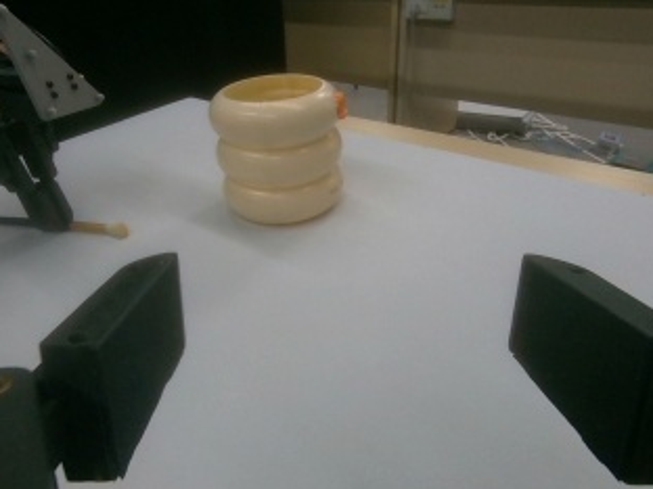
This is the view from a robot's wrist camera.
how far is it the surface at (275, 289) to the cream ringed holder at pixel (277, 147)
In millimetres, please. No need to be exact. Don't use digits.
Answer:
One hundred four millimetres
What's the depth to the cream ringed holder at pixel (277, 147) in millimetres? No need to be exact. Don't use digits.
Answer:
Three hundred thirty-one millimetres
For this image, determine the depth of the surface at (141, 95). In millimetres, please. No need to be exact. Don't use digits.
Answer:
Seven hundred thirty millimetres
